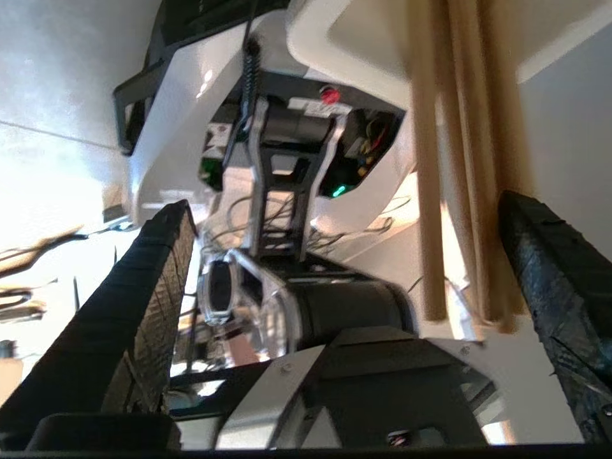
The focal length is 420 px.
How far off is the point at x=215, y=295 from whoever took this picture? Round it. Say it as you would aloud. sixteen inches
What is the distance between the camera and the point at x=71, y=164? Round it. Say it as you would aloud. forty-two inches
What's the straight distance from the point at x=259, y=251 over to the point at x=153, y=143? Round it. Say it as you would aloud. eleven inches
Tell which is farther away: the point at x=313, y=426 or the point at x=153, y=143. the point at x=153, y=143
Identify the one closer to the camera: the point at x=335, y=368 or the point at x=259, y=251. the point at x=335, y=368
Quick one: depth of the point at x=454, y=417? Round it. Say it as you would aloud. sixteen inches
